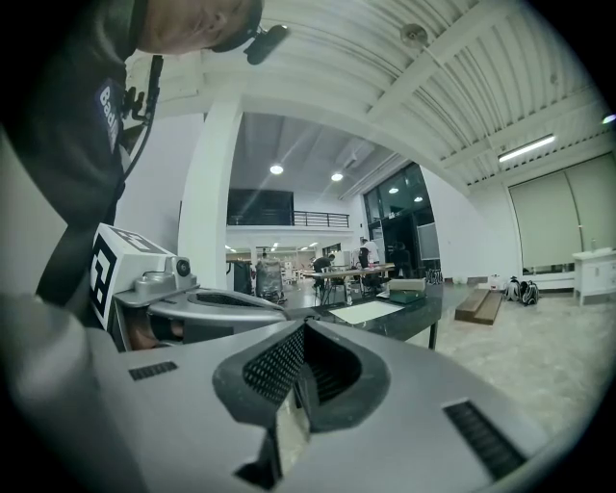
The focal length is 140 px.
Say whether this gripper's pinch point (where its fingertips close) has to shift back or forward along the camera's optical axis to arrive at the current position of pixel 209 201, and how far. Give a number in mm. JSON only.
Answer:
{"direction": "forward", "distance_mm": 542}

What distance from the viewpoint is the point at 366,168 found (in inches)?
220.19

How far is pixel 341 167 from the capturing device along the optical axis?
220.72 inches

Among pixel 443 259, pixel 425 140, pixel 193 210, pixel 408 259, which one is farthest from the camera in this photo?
pixel 443 259

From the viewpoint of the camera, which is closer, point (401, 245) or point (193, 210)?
point (193, 210)

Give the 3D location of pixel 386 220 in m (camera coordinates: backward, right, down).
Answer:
(-6.089, 3.568, -1.346)

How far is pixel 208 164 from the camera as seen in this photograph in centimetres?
66.3

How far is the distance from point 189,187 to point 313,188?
23.002ft

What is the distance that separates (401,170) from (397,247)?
4258mm

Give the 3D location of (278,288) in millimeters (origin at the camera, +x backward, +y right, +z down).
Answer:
(-3597, -759, 997)

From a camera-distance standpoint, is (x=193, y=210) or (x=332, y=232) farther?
(x=332, y=232)

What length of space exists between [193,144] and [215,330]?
115.54 inches

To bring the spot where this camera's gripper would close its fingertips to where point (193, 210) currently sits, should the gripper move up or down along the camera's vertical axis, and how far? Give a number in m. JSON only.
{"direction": "up", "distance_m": 0.254}

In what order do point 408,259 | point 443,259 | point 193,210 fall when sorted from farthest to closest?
1. point 443,259
2. point 408,259
3. point 193,210

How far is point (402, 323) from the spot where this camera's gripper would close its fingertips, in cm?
80.6

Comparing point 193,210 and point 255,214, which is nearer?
point 193,210

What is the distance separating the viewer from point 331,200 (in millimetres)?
7090

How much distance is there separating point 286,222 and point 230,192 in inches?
117.10

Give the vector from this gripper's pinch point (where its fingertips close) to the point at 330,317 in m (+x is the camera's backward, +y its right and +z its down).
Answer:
(-0.674, 0.135, 0.336)

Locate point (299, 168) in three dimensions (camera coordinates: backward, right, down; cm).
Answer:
(-559.8, -35.6, -336.8)

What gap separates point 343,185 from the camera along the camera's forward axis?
22.870 feet

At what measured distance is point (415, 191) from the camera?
15.196ft

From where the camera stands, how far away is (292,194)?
6.66 metres

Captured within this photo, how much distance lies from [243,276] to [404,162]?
6.73m

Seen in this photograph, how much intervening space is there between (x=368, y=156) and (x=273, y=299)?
6.40m

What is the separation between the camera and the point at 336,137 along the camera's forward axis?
4083mm

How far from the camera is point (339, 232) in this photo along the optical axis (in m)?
6.82
